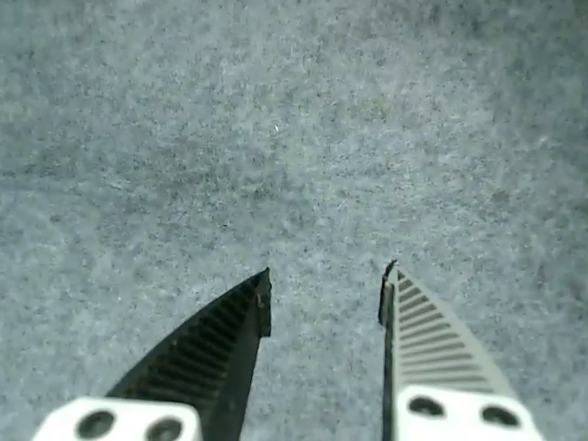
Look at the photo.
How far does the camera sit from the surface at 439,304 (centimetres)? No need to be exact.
About 11 cm from the camera.
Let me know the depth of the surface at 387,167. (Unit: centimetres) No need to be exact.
16 cm, roughly.
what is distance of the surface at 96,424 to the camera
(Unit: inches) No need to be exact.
It's roughly 3 in from the lens.
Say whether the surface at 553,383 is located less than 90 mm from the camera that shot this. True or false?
False
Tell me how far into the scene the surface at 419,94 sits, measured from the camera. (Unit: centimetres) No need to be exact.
That's 16 cm.
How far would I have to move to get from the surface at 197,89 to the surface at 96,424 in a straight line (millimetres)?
Around 124 mm.
